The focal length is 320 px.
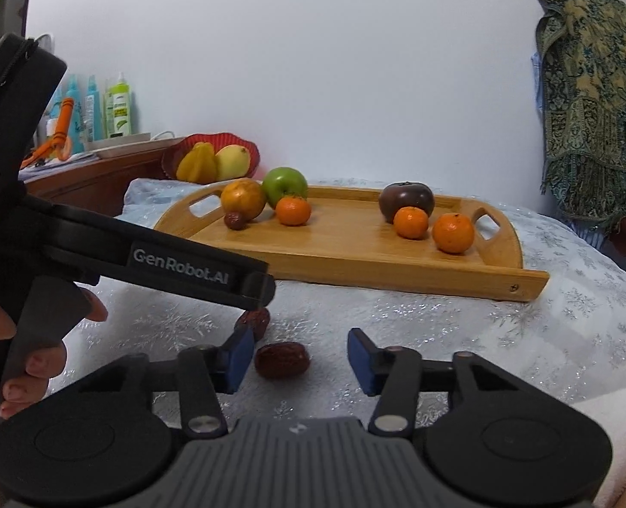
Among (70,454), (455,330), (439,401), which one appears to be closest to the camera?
(70,454)

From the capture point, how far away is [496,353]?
0.178 metres

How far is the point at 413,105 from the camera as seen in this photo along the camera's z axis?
680 mm

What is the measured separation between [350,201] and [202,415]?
429mm

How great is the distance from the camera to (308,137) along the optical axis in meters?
0.760

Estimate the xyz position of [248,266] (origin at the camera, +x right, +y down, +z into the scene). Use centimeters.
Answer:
(-2.5, 0.5, 12.3)

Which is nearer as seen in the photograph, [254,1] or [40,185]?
[40,185]

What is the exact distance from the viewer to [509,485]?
0.114ft

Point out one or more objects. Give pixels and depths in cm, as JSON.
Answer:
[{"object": "wooden tray", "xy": [388, 278], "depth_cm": 23.8}]

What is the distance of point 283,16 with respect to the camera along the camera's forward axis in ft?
2.110

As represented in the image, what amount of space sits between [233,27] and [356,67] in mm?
348

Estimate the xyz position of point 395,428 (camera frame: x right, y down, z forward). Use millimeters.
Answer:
(17, 35, 56)

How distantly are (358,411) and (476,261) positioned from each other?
0.650 feet

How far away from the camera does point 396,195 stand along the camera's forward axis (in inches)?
13.89

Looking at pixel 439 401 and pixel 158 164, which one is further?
pixel 158 164

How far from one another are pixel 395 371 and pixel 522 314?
0.193 meters

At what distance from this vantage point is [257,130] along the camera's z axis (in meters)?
0.775

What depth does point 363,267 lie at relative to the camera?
239 millimetres
